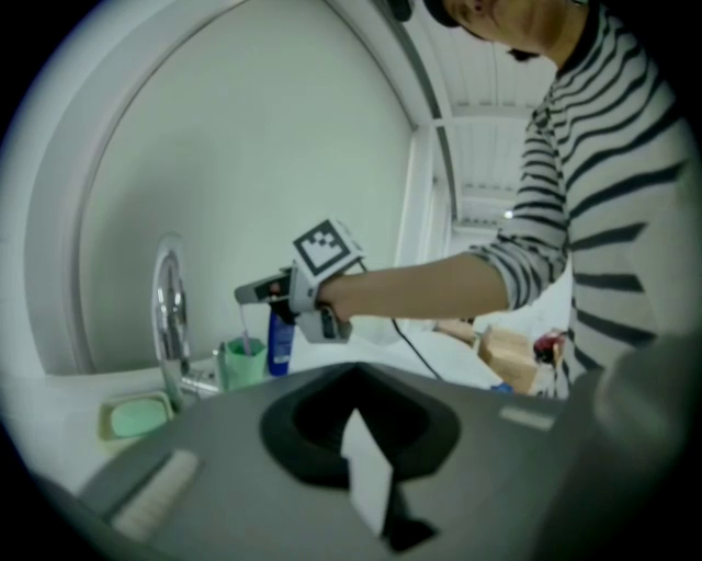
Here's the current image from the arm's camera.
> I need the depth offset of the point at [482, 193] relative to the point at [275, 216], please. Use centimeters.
171.4 centimetres more distance.
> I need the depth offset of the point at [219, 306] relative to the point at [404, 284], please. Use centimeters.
19.1 centimetres more distance.
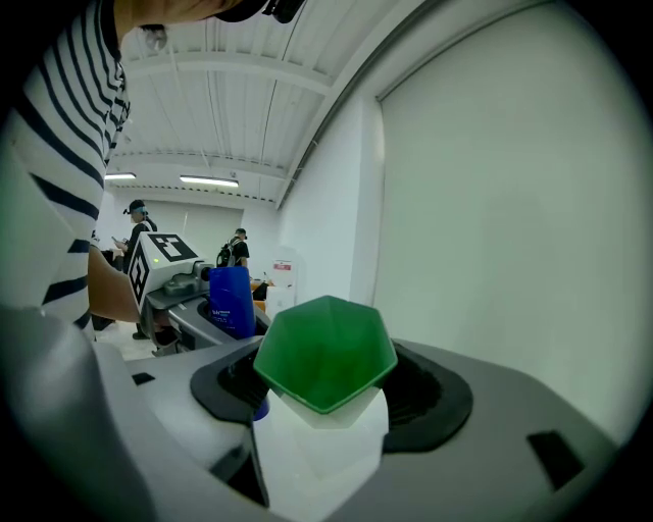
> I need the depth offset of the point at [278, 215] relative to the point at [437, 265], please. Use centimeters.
384.8 centimetres more distance.
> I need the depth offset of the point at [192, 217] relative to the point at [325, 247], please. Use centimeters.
235.7 centimetres more distance.
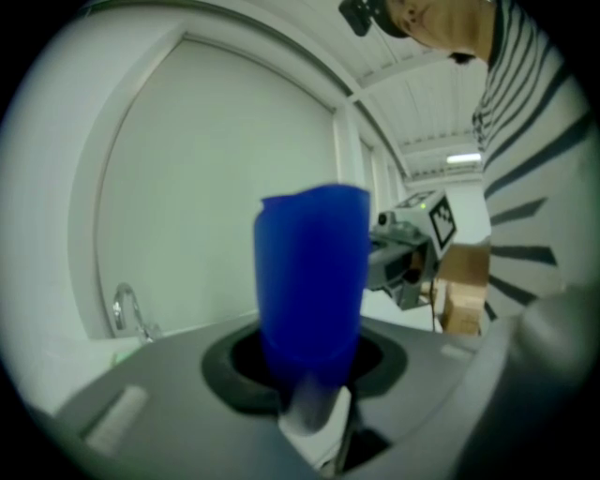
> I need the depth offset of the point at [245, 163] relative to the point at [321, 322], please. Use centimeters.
61.0 centimetres more distance.
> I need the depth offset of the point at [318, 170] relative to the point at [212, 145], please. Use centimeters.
50.3 centimetres more distance.
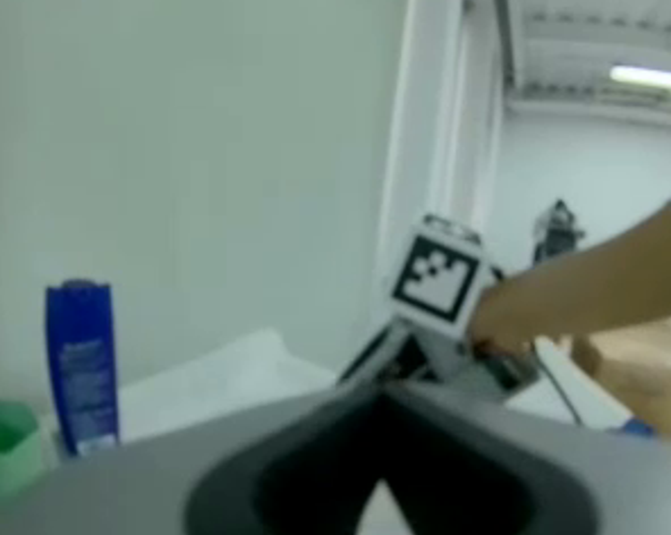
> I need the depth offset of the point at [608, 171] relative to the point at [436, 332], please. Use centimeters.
287.6 centimetres more distance.
